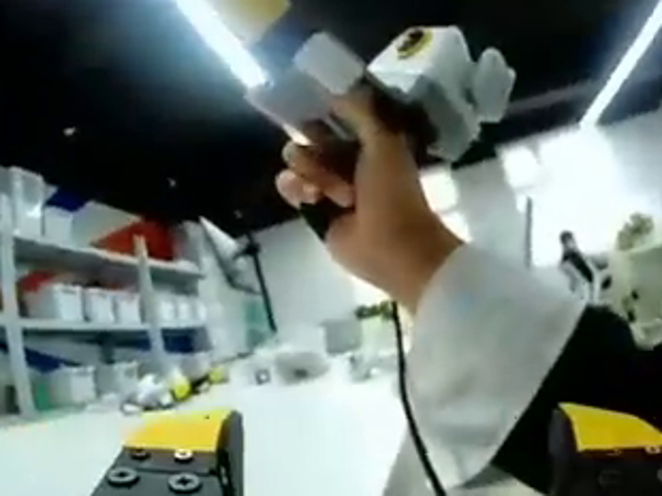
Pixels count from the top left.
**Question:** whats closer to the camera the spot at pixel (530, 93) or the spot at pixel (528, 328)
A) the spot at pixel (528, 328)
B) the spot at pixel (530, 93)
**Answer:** A) the spot at pixel (528, 328)

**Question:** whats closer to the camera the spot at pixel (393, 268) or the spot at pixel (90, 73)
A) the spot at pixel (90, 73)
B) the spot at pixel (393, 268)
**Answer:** B) the spot at pixel (393, 268)

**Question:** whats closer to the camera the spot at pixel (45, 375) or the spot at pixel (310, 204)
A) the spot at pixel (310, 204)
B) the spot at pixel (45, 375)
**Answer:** A) the spot at pixel (310, 204)

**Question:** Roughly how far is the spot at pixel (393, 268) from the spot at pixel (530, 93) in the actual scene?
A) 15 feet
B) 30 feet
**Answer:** A) 15 feet

